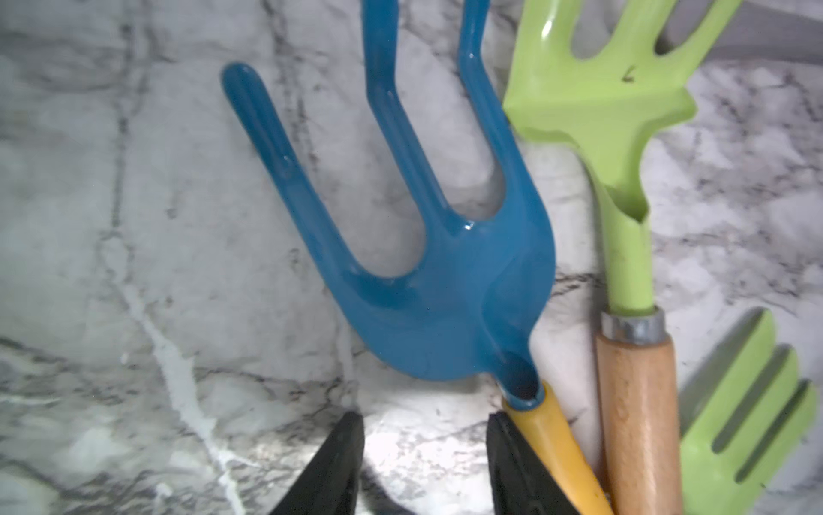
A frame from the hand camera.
right shift needed to reach the yellow handle at x=544, y=428?
Options: No | Yes
Yes
what is distance of the yellow handle at x=544, y=428 to the camera
Options: 3.5 inches | 7.4 inches
3.5 inches
